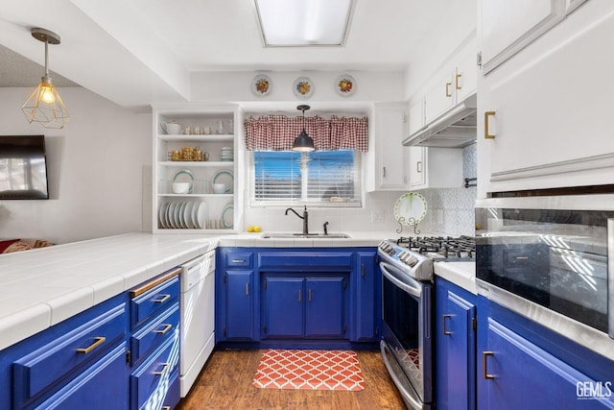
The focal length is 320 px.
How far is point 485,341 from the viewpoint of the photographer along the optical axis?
1241 millimetres

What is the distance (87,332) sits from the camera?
105cm

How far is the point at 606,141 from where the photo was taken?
25.6 inches

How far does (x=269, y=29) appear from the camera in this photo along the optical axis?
2.26m

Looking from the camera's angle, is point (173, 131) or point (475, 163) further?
point (173, 131)

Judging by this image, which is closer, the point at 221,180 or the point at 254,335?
the point at 254,335

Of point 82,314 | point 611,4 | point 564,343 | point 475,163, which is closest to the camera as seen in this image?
point 611,4

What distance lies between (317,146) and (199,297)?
1.87m

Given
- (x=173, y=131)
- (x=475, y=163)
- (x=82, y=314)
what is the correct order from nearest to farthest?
(x=82, y=314)
(x=475, y=163)
(x=173, y=131)

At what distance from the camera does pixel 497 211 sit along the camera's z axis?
997mm

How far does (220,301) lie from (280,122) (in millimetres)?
1811

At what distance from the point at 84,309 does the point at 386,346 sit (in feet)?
6.36

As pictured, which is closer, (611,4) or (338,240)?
(611,4)

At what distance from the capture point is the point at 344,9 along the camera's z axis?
2.04 metres

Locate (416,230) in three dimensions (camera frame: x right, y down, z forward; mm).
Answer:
(1091, 257, 3201)

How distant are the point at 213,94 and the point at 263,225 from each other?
1.34 m

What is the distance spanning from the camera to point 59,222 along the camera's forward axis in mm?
3221

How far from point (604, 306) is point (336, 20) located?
2125 millimetres

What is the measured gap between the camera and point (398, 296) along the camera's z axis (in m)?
2.07

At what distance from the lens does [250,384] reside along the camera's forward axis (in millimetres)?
2143

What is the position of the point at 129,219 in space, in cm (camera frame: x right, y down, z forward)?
(-177, 14, 322)

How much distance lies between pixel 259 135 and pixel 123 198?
4.90 feet

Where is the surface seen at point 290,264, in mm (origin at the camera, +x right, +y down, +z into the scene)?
(-136, 480, 2604)
